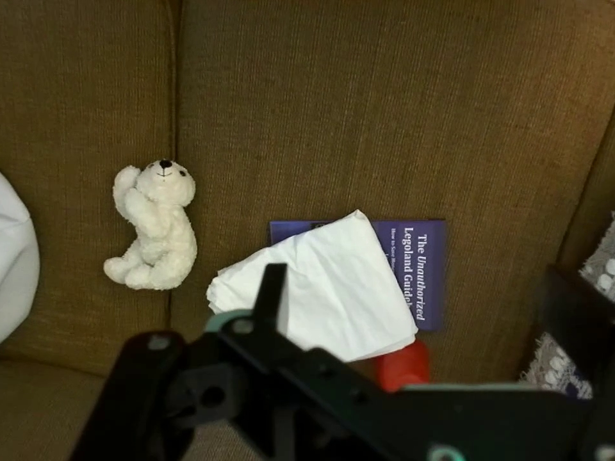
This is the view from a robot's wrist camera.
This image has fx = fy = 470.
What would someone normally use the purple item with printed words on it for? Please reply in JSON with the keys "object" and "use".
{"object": "book", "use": "reading"}
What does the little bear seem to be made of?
It seems to be made of soft, fluffy plush fabric.
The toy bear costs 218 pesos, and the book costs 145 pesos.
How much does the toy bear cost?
The toy bear costs 218 pesos.
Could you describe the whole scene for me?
A small white toy bear and a folded white cloth lying over a purple book rest on brown ribbed upholstery. A red object peeks out beneath the cloth, and parts of a white item and a patterned textile show at the left and right edges. Dark gripper parts fill much of the bottom of the view.
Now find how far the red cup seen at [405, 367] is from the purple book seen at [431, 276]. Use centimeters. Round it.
~13 centimetres
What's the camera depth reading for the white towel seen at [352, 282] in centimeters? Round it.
~61 centimetres
